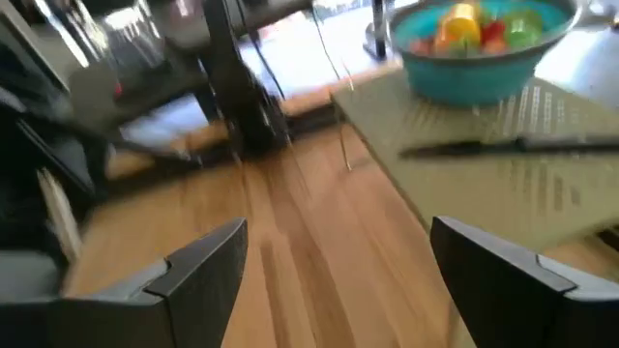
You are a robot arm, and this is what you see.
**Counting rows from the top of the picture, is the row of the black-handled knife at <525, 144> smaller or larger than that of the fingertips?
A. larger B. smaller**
B. smaller

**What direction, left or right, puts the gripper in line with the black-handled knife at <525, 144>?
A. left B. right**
B. right

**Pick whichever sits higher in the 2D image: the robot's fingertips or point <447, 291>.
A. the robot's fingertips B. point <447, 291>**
A. the robot's fingertips

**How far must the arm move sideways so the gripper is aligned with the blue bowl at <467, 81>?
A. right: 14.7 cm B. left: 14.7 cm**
A. right: 14.7 cm

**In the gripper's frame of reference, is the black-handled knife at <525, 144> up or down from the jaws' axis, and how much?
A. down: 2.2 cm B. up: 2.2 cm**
A. down: 2.2 cm

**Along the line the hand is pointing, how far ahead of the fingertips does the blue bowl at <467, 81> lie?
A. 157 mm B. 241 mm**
B. 241 mm

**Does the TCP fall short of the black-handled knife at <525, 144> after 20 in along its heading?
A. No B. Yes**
A. No

